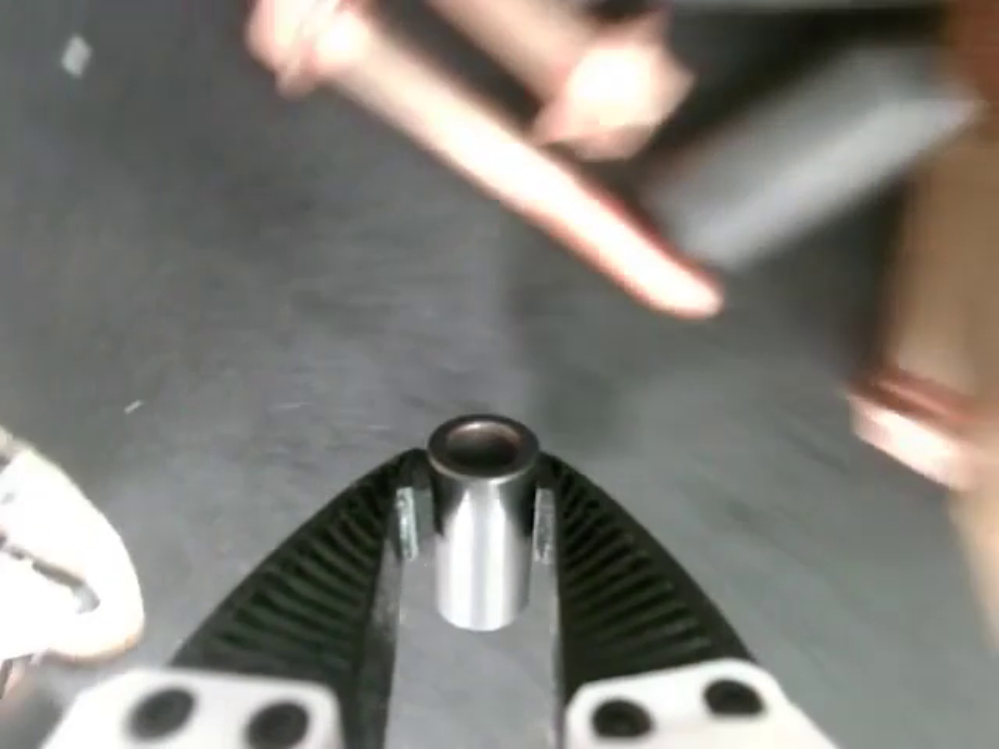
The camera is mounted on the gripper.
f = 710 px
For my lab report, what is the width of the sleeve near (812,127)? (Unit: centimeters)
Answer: 2.2cm
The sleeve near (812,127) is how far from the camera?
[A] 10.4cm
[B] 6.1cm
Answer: A
